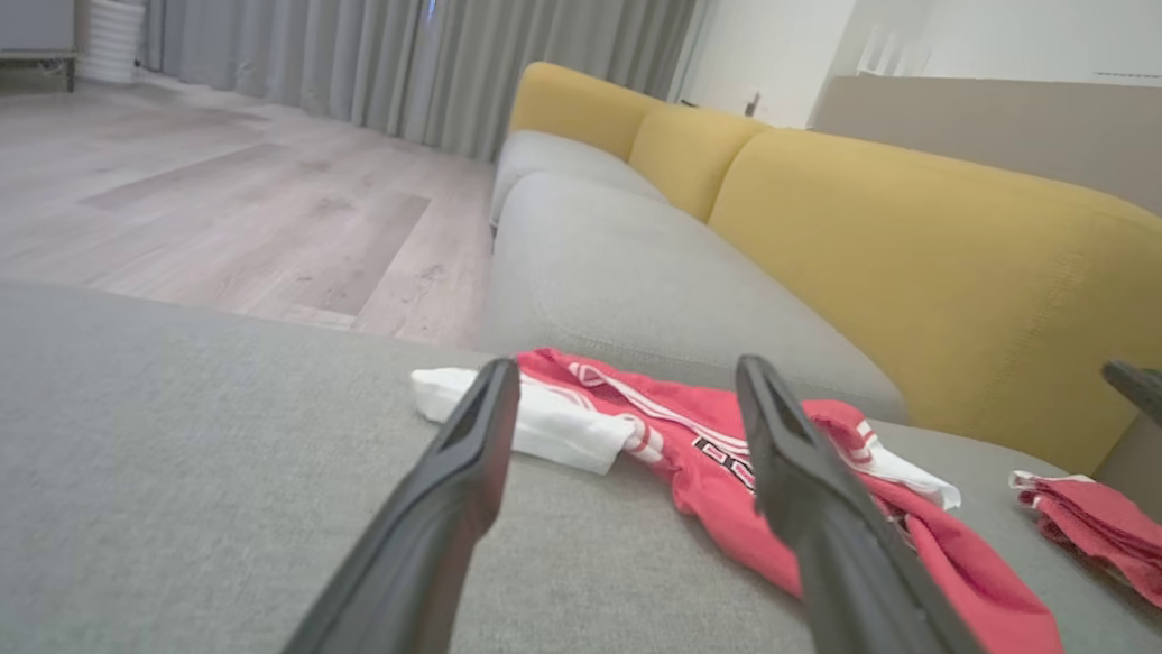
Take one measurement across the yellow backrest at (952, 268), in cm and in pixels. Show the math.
Real size ≈ 41.0 cm
Opposite edges: (910, 411), (983, 166)
Apparent size = √((983 − 910)² + (411 − 166)²) = 256 px
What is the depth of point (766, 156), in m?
1.468
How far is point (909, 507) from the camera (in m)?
0.314
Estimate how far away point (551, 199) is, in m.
1.188
